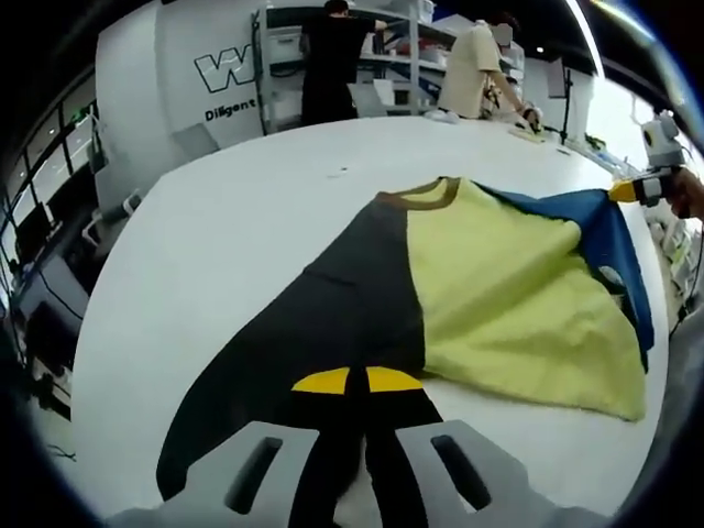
### What depth would a depth sensor at the camera report for pixel (241,344)?
13.7 cm

### Measure how much further back the white table seen at (220,231) is relative to the dark grey sleeve seen at (330,319).
10.7 cm

### Find the real distance, not the image one, between the white table seen at (220,231) and the dark grey sleeve seen at (330,319).
20.4 cm

### What's the camera depth reading for pixel (265,282)?
19.2 cm

### what depth is pixel (484,270) at
17.1 cm

### Quick check: how far is pixel (491,316) from pixel (241,344)?
17.5 cm

### If I'm looking through this camera, how far away is pixel (206,160)?
60.9 cm

